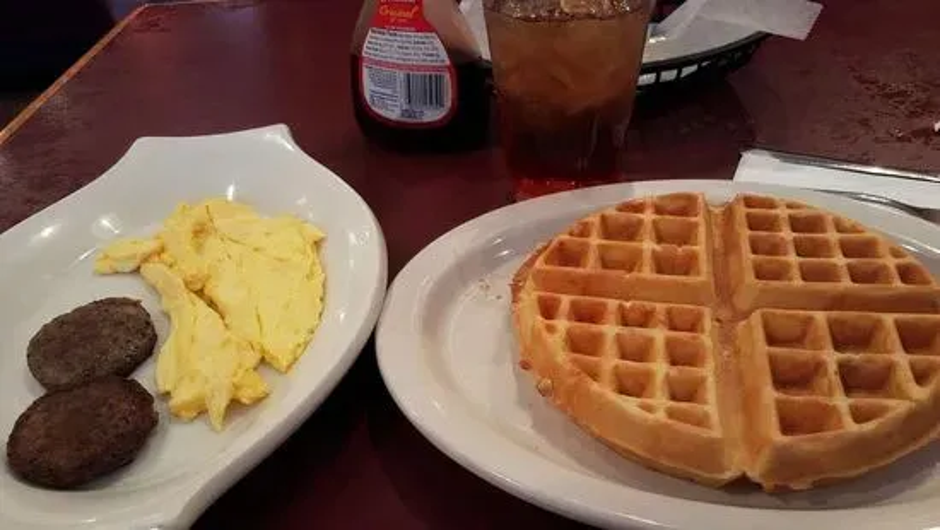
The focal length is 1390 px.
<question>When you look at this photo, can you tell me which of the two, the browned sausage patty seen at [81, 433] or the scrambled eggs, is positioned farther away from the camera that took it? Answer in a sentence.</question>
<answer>Between the browned sausage patty seen at [81, 433] and the scrambled eggs, the more distant from the lens is the scrambled eggs.</answer>
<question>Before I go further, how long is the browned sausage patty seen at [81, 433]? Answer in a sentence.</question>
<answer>At its longest, the browned sausage patty seen at [81, 433] measures roughly 6.7 cm.</answer>
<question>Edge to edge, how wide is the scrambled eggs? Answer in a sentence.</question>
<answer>Width-wise, the scrambled eggs comes in at 11.3 cm.</answer>
